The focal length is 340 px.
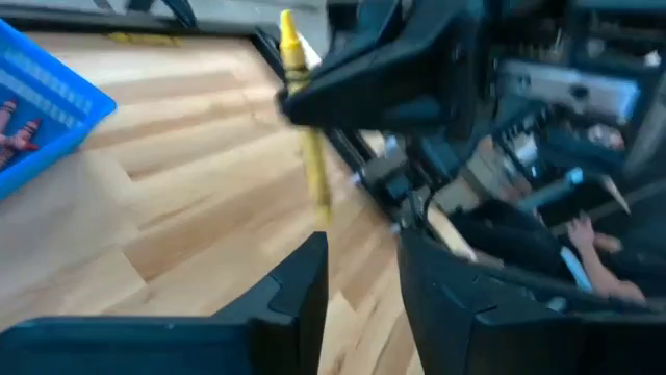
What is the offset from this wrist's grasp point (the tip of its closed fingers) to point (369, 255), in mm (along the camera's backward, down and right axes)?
(-388, 78, 41)

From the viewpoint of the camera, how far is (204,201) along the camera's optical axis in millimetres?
362

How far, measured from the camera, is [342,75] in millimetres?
132

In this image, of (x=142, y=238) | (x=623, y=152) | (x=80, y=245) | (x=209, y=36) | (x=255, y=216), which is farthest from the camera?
(x=209, y=36)

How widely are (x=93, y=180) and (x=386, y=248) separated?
15.50 inches

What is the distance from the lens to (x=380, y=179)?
586 millimetres

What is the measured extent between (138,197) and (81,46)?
191mm

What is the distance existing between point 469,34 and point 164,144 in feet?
1.11

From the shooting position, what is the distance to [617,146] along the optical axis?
121mm

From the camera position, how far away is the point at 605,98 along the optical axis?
4.71 inches

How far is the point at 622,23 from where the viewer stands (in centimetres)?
11.2

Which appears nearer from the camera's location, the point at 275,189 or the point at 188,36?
the point at 275,189

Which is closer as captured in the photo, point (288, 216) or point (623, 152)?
point (623, 152)

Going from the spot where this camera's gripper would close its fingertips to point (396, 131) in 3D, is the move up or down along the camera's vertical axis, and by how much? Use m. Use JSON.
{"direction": "up", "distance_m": 0.045}

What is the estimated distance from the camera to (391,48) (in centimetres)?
14.4

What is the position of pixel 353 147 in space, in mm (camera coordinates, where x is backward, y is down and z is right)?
(-608, -77, 32)

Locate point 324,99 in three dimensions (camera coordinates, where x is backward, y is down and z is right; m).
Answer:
(-0.131, -0.035, -0.004)

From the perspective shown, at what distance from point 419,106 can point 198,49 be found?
446mm

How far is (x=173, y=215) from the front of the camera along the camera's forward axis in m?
0.33

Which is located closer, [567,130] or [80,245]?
[567,130]

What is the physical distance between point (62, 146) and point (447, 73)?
269mm

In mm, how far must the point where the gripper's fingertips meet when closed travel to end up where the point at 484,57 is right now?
96

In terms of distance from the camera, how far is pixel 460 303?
6.5cm

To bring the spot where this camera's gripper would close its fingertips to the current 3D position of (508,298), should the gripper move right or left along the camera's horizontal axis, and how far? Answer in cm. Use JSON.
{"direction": "right", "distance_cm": 2.3}

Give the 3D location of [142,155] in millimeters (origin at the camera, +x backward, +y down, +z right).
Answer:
(-342, -35, -197)

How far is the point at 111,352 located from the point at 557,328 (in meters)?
0.05

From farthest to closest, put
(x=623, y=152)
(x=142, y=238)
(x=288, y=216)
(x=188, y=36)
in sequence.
1. (x=188, y=36)
2. (x=288, y=216)
3. (x=142, y=238)
4. (x=623, y=152)
